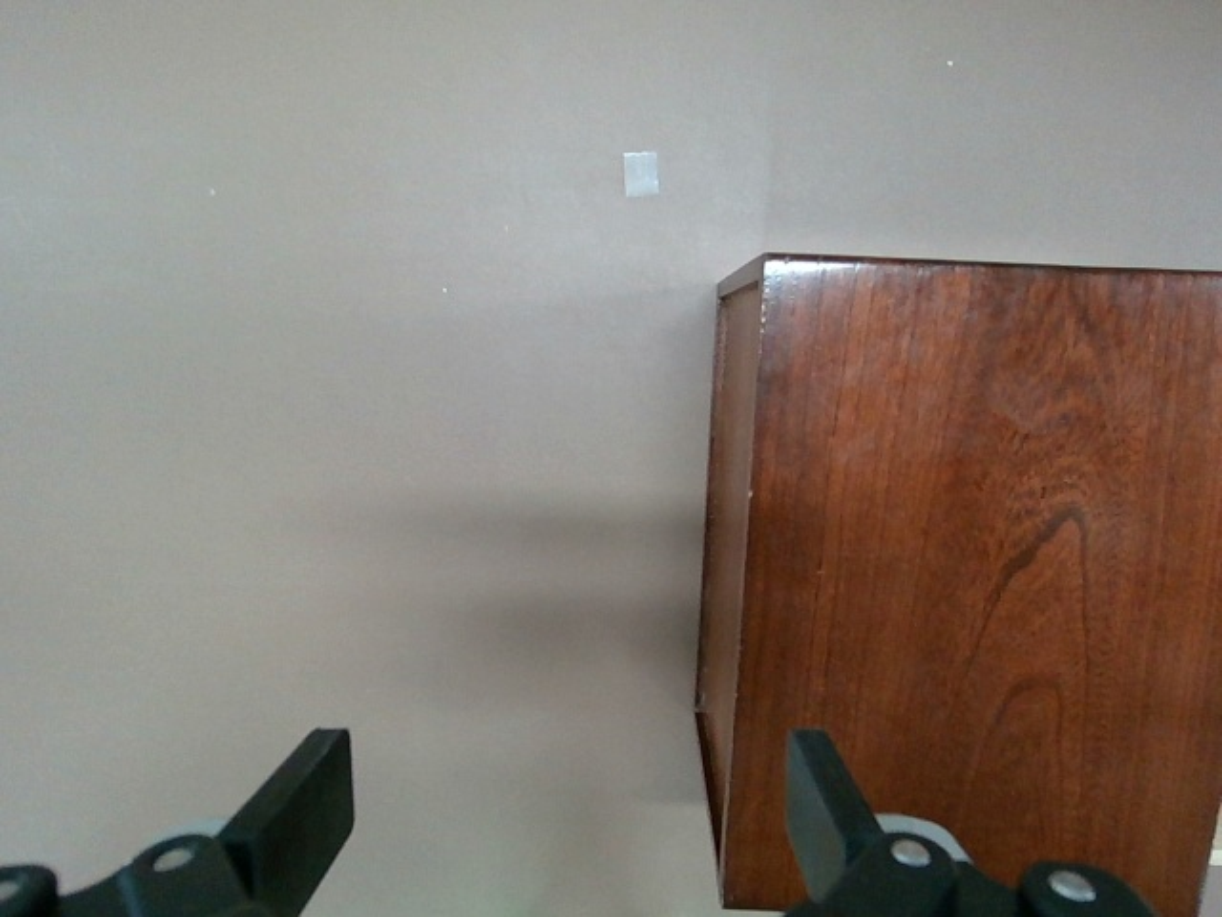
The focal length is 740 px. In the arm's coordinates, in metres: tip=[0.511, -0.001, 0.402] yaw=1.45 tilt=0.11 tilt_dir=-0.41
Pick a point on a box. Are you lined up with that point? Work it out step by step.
Box: pixel (976, 574)
Spot straight below the gripper: (620, 444)
Error right in the picture ≈ 0.179 m
Error up in the picture ≈ -0.034 m
Picture right, in the arm's axes = (cos(yaw), sin(yaw)) = (cos(1.45), sin(1.45)) = (0.121, 0.993)
Picture up, in the arm's axes = (-sin(yaw), cos(yaw)) = (-0.993, 0.121)
Move = error right × picture right + error up × picture up = 0.179 × (0.121, 0.993) + (-0.034) × (-0.993, 0.121) = (0.055, 0.174) m
Goal = tip + move = (0.511, -0.001) + (0.055, 0.174) = (0.566, 0.173) m
Distance to move = √(0.055² + 0.174²) = 0.182 m
Lined up (within 0.02 m)? 0.182 ≥ 0.02, so no
